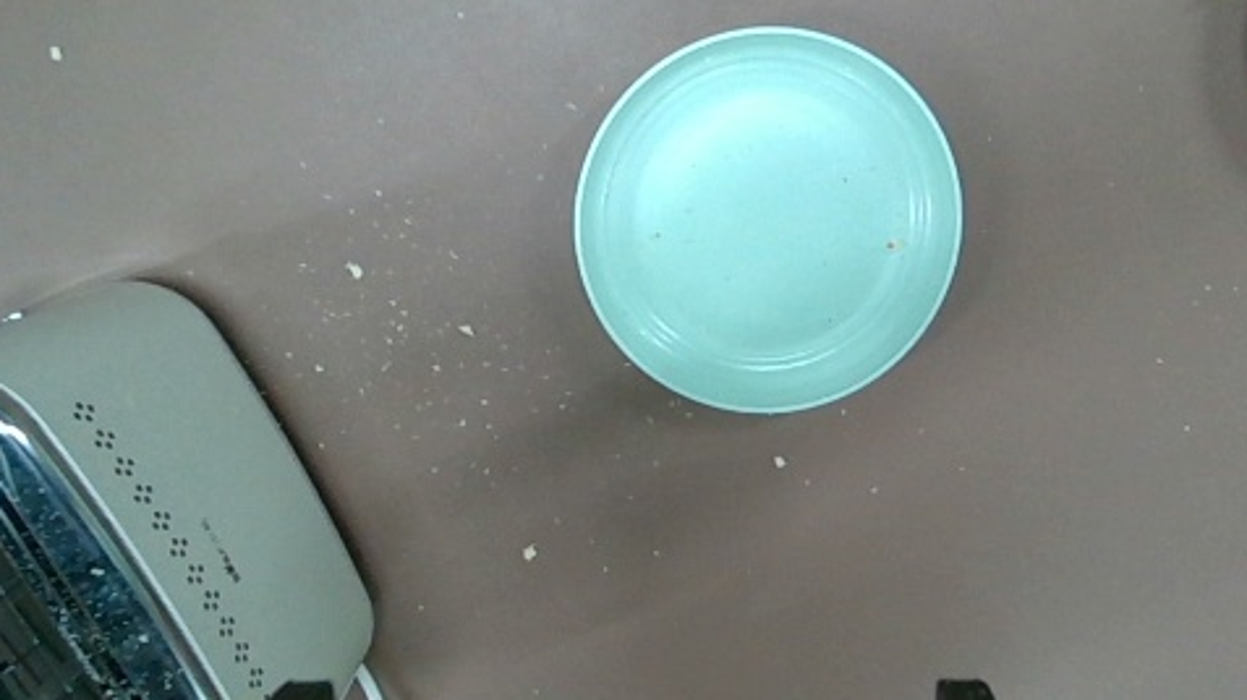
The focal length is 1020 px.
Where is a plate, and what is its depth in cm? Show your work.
Location: (767, 210)
Opposite edges: (576, 219), (960, 219)
Size in the image = 960 − 576 = 384 px
True size ≈ 19.8 cm
Distance = focal length × true size ÷ size in the image = 1020 × 19.8 ÷ 384 = 52.6 cm
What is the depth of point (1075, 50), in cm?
52.6
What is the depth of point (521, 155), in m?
0.524
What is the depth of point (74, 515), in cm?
37.1
